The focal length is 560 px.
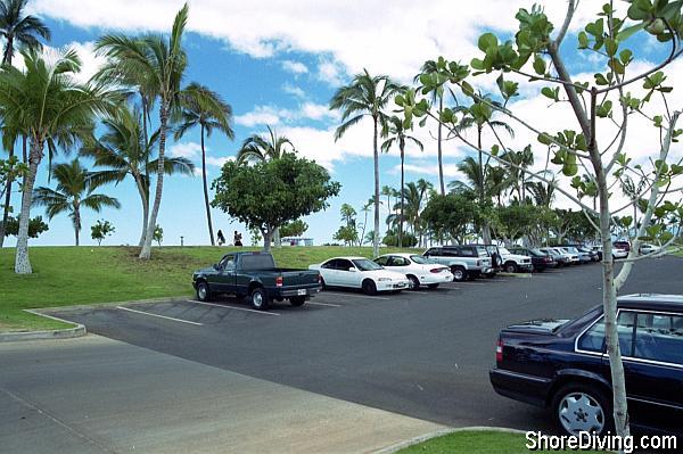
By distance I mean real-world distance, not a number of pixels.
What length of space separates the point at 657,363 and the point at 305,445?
11.6 ft

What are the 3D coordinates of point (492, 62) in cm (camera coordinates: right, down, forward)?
(77, -84, 284)

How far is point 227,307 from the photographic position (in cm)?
1834

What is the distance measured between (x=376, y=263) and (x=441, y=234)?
18.8m

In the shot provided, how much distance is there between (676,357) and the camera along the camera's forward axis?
5.29m

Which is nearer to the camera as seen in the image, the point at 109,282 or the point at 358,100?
the point at 109,282

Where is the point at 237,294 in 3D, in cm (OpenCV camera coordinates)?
(-348, 225, 1866)

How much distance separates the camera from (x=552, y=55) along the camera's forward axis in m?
2.96

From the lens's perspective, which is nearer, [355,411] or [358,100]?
[355,411]

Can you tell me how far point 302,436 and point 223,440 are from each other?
83cm

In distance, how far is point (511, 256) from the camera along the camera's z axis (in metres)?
33.8

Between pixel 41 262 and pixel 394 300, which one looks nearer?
pixel 394 300

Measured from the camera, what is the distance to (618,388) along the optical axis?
3469 mm

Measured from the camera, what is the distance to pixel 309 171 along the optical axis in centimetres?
2645

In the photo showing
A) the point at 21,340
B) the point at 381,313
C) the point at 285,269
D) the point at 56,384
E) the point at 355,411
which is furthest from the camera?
the point at 285,269

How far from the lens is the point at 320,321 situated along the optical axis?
1522cm

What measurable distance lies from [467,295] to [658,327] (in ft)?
52.8

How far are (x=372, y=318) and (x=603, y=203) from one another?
506 inches

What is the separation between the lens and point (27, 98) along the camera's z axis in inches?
834

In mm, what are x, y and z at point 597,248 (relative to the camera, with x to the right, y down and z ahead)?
(23212, 1964, 50656)

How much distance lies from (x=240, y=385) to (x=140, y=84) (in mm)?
21866

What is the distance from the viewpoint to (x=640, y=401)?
17.6ft

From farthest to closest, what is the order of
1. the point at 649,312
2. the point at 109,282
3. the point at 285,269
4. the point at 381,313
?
1. the point at 109,282
2. the point at 285,269
3. the point at 381,313
4. the point at 649,312
